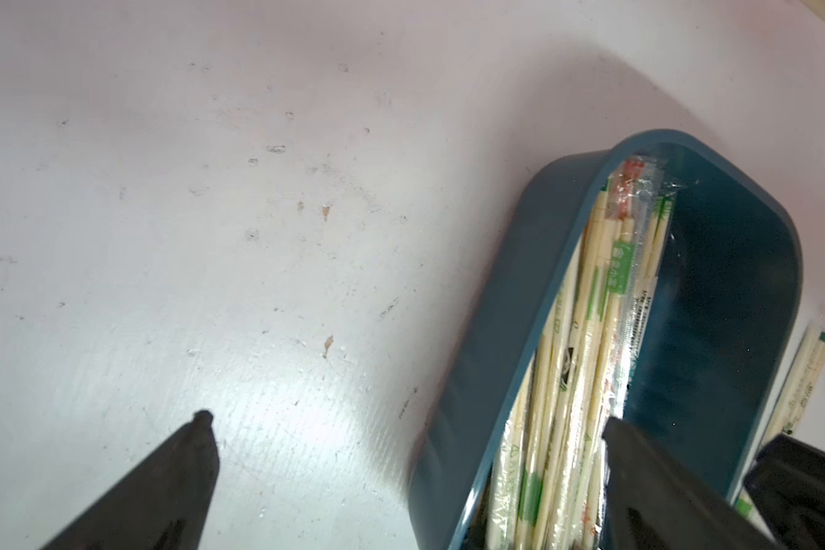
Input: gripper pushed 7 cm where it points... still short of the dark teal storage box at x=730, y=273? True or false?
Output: True.
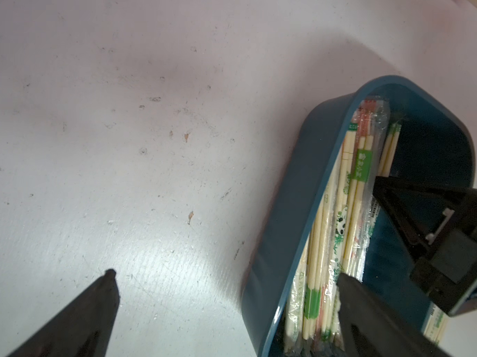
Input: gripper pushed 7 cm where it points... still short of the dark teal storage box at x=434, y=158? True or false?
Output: True.
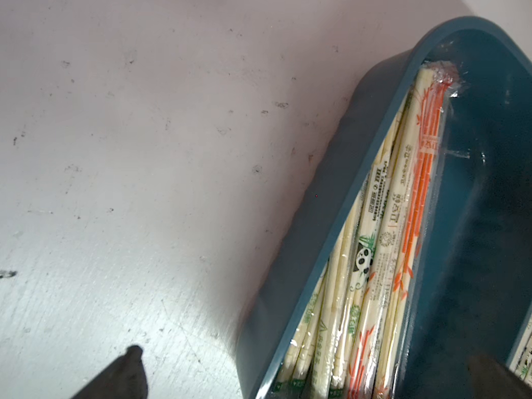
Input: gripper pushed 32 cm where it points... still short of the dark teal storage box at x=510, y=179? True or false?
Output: False.
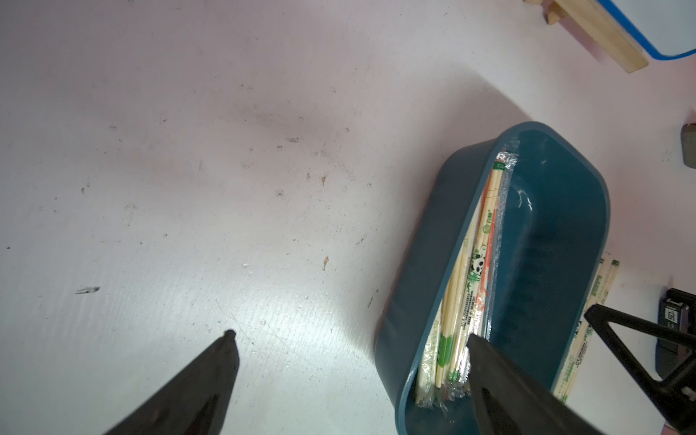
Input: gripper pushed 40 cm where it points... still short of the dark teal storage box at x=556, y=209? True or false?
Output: False.
